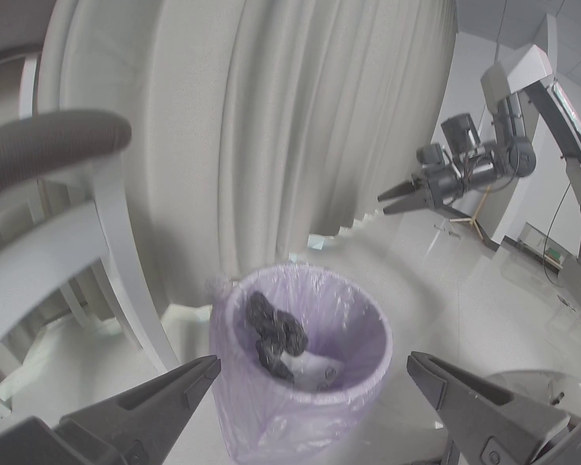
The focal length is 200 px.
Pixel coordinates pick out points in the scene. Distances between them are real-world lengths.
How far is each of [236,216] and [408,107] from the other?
4.128ft

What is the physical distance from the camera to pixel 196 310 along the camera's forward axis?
50.1 cm

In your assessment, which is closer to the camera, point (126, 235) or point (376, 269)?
point (126, 235)

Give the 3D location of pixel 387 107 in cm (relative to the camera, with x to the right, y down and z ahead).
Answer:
(45.1, -61.1, 84.3)

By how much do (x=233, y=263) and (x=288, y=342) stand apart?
1.147 ft

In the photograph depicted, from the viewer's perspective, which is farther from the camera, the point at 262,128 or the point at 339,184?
the point at 339,184

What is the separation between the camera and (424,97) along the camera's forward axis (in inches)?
47.72

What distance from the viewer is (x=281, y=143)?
45.5 cm

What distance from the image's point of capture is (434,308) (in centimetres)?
62.3

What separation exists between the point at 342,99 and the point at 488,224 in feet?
6.308

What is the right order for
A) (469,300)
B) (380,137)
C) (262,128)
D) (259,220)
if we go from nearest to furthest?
(262,128), (259,220), (469,300), (380,137)

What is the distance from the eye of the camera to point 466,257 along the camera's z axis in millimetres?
1080

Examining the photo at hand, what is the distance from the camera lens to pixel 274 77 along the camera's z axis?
1.190ft

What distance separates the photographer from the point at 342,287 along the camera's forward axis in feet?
1.100

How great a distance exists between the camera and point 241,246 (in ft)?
1.792

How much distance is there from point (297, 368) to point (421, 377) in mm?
264

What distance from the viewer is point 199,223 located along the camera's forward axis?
0.398 m

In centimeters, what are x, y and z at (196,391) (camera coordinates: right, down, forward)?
(-4.1, 6.5, 6.6)

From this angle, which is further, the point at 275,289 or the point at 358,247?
the point at 358,247

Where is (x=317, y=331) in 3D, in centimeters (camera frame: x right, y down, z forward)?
(4.8, 18.0, 34.3)

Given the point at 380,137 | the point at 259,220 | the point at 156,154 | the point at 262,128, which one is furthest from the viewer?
the point at 380,137

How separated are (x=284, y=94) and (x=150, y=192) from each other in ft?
1.105

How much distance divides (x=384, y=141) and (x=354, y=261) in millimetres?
649
